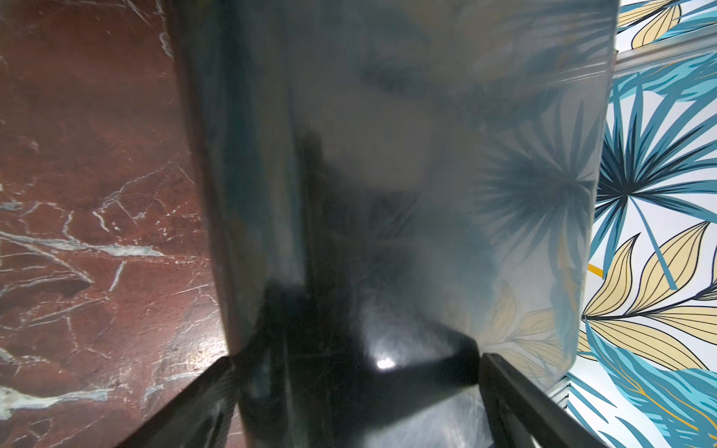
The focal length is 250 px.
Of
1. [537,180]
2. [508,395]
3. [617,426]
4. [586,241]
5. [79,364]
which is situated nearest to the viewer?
[508,395]

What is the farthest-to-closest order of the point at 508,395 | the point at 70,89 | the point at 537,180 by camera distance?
the point at 70,89, the point at 537,180, the point at 508,395

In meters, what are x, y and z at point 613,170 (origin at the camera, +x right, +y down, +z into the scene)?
(0.610, -0.118, 0.594)

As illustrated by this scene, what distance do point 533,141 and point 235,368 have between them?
145 mm

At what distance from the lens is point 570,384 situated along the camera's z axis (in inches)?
26.62

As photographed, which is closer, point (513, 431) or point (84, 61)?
point (513, 431)

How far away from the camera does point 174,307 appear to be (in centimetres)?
20.3

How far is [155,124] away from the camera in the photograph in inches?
7.14

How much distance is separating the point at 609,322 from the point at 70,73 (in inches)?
37.83

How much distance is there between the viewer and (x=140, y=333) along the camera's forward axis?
194mm

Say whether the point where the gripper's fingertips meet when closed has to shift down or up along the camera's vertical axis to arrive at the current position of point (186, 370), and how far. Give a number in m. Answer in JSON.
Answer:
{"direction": "down", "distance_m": 0.067}

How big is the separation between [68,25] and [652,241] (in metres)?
0.919

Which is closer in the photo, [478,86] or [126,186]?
[478,86]

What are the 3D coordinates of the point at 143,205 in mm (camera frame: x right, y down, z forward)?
(-158, -12, 185)

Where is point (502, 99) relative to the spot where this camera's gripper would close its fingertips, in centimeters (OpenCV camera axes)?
(5.7, -9.6, 0.2)

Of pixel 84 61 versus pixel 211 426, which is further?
pixel 84 61

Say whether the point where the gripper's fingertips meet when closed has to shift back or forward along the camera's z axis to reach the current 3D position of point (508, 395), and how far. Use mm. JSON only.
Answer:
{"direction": "back", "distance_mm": 18}

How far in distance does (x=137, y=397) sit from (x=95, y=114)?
0.200m

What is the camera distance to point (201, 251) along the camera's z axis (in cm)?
20.7

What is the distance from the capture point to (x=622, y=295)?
581 mm

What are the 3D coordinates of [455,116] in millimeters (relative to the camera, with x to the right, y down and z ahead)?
(34, -35, 87)

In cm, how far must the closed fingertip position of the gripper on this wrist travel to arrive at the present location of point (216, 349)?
18.7

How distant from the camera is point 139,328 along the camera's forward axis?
0.193m

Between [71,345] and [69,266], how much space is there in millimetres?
54

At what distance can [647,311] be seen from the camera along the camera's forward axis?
548 millimetres

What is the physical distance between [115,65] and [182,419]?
214 mm

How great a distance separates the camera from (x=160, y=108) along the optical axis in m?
0.182
